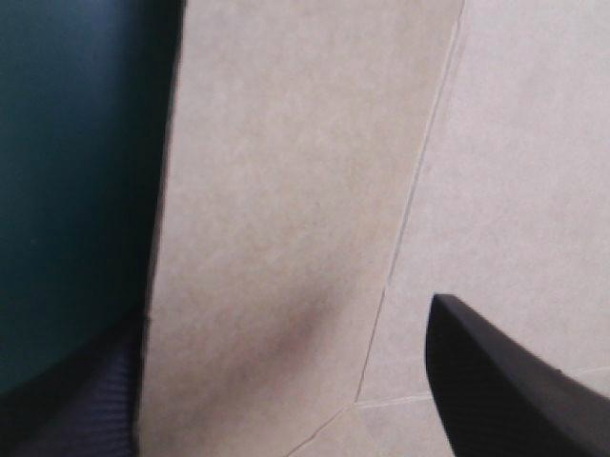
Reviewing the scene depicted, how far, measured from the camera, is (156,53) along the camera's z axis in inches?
4.59

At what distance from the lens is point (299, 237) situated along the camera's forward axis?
12.1 centimetres

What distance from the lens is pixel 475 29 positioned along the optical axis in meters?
0.158

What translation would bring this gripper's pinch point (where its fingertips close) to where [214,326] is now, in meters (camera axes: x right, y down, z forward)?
(-0.021, -0.004, -0.013)

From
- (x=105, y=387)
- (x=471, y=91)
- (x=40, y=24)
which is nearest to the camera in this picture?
(x=105, y=387)

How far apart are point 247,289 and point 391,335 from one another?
0.093 metres

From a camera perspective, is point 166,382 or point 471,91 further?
point 471,91

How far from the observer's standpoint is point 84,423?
7.2 centimetres

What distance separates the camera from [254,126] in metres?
0.095

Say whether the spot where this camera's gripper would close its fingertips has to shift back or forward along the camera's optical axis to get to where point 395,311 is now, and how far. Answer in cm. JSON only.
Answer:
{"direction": "forward", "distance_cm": 6.2}

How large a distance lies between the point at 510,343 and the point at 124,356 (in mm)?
73

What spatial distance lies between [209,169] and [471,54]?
0.367 ft

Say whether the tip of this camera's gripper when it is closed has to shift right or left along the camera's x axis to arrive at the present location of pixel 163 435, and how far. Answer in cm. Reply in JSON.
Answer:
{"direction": "left", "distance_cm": 3.2}

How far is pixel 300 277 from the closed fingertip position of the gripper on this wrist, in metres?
0.014

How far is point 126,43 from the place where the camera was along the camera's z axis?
114 millimetres

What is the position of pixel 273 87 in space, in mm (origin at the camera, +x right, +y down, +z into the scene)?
(-6, -24, 95)

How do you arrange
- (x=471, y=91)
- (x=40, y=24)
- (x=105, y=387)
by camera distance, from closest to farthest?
(x=105, y=387) → (x=40, y=24) → (x=471, y=91)

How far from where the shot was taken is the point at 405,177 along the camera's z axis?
158 mm

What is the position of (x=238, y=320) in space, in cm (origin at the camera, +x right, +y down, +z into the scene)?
(-1.5, 2.8, 11.3)

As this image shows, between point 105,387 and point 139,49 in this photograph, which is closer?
point 105,387

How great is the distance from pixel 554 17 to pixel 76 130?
0.164m

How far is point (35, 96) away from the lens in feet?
0.359

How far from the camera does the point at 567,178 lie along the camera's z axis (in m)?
0.200

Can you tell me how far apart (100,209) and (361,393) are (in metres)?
0.126

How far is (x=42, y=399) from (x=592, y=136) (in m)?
0.212

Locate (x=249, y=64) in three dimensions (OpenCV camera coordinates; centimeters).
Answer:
(-1.0, -2.7, 8.9)
